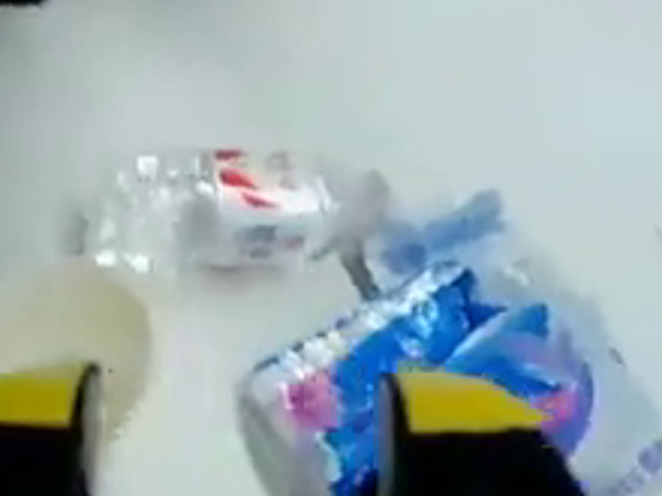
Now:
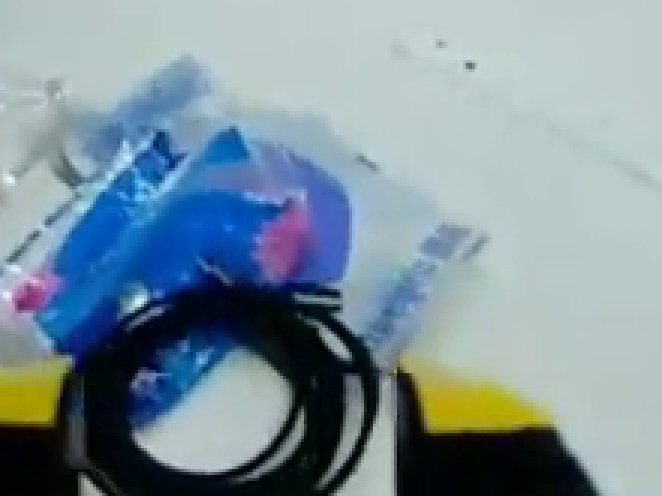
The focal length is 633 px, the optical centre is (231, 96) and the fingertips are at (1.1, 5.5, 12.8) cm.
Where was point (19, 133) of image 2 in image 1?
[333, 222]
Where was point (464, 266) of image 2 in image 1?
out of view
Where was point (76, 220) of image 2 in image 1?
[366, 334]
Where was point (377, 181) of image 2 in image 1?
[619, 376]
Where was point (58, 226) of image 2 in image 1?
[347, 333]
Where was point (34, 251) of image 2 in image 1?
[318, 350]
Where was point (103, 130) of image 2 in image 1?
[407, 245]
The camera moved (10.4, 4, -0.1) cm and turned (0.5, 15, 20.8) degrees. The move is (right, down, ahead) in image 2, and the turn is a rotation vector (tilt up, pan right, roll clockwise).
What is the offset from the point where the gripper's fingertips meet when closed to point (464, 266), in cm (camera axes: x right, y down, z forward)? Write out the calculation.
In image 1: out of view, so can't triangulate
Depth ≈ 28.2 cm
Right of the camera ≈ 11.2 cm
Down from the camera ≈ 8.2 cm
From the fingertips = (right, down, depth) - fingertips = (11.2, 8.2, 28.2) - (1.1, 5.5, 12.8) = (10.1, 2.7, 15.4) cm
Is that point where the fingertips would close? no
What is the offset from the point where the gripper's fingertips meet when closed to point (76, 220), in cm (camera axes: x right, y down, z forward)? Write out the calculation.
In image 1: (366, 334)
Lens distortion: too large to triangulate
Depth ≈ 30.0 cm
Right of the camera ≈ -7.6 cm
Down from the camera ≈ 6.1 cm
From the fingertips = (right, down, depth) - fingertips = (-7.6, 6.1, 30.0) - (1.1, 5.5, 12.8) = (-8.7, 0.6, 17.2) cm
Is that point where the fingertips would close? no
